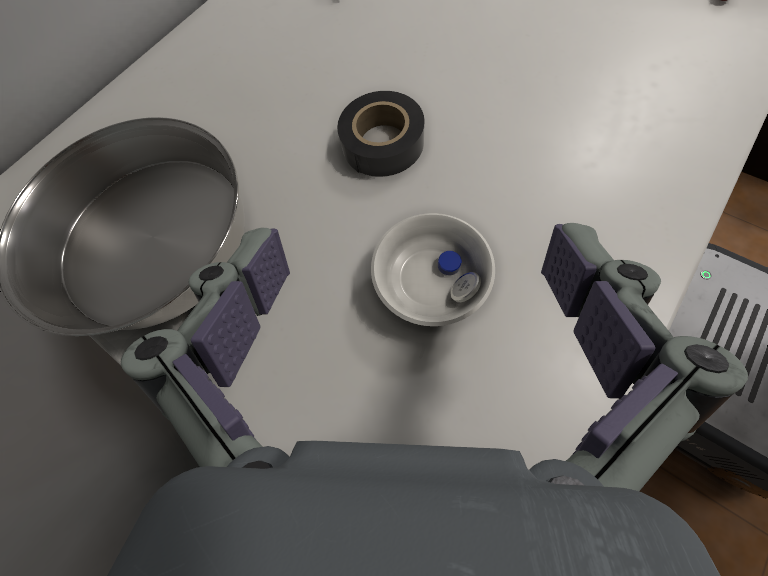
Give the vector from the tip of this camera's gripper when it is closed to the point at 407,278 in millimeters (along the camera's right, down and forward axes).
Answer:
(3, 10, 72)

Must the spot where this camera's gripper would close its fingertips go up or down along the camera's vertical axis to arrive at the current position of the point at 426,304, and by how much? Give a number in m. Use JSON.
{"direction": "down", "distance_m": 0.026}

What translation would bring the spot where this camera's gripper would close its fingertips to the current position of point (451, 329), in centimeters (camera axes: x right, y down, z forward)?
(2.9, 4.1, 6.5)

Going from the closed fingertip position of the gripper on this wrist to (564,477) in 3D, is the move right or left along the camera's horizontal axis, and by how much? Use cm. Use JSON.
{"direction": "right", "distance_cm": 1.9}

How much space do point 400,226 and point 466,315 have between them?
2.59 inches

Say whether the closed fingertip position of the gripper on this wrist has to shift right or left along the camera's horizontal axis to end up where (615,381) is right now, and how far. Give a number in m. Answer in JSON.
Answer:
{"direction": "right", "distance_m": 0.051}

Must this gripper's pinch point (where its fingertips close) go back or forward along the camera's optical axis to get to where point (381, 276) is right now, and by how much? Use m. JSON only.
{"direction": "forward", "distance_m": 0.060}

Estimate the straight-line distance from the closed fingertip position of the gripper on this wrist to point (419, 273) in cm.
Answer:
7.3

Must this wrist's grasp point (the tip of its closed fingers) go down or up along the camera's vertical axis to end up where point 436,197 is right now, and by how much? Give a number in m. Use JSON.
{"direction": "up", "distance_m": 0.047}

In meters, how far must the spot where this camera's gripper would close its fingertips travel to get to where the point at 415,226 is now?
0.073

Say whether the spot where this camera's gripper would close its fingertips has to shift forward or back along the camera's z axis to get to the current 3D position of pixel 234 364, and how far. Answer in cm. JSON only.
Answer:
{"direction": "back", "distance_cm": 3.3}

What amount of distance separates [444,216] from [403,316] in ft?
0.217

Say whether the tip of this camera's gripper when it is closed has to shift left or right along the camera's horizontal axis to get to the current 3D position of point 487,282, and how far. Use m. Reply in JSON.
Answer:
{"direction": "right", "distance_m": 0.046}

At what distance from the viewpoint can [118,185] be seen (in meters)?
0.251

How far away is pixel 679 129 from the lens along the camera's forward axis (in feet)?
0.783

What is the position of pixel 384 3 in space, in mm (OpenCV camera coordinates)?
(0, -264, 315)

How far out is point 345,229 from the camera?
23.5cm

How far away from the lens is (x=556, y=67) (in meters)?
0.269

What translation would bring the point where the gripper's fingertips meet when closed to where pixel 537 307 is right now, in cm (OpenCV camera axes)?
(8.1, 2.8, 6.5)

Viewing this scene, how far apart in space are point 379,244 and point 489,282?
0.217 ft
